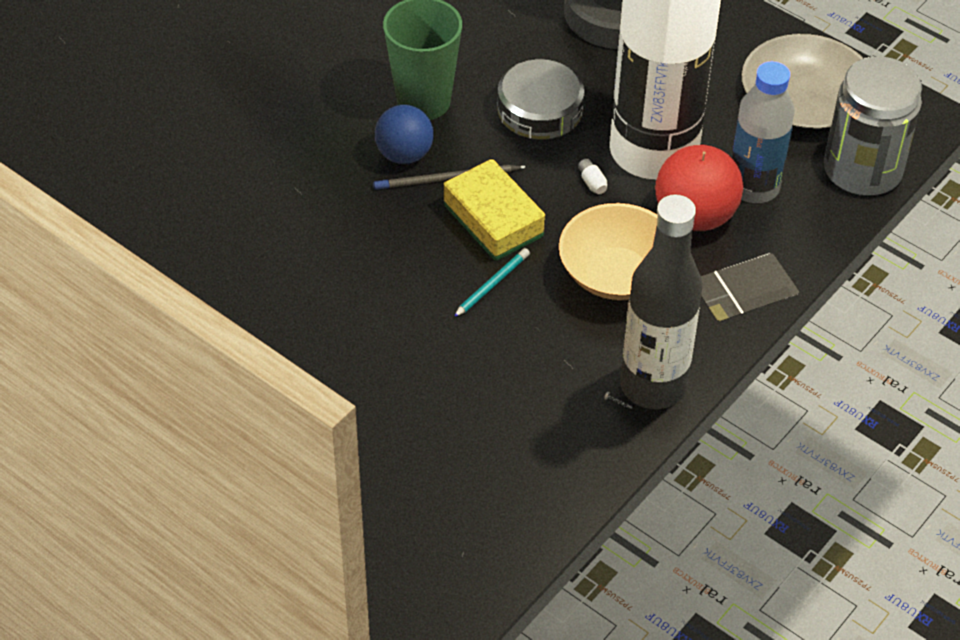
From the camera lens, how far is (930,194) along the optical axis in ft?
9.993

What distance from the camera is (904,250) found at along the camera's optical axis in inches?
117.09

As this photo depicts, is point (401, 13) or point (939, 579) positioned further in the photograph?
point (939, 579)

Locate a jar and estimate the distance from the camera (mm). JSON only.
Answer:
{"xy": [873, 126], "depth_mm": 1858}

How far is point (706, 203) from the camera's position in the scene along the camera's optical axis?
1.853 m

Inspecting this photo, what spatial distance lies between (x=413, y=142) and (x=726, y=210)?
1.003 ft

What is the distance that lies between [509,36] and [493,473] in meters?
0.548

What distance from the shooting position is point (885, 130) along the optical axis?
1.860m

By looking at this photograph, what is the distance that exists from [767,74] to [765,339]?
242 millimetres

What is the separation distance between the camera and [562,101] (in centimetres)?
196.3

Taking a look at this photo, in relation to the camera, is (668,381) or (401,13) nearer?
(668,381)

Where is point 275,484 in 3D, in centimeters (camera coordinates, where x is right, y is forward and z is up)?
(-12.8, 125.2, -10.3)

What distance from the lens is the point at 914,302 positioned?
291.1 cm

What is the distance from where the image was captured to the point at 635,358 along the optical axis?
1.731m

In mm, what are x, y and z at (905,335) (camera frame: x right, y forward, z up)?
(611, 2872, -22)

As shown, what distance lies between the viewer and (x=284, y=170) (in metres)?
1.949

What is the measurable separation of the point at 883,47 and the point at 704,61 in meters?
1.487

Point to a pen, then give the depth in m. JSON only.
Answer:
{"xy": [492, 282], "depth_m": 1.853}

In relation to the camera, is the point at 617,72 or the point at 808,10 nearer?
the point at 617,72
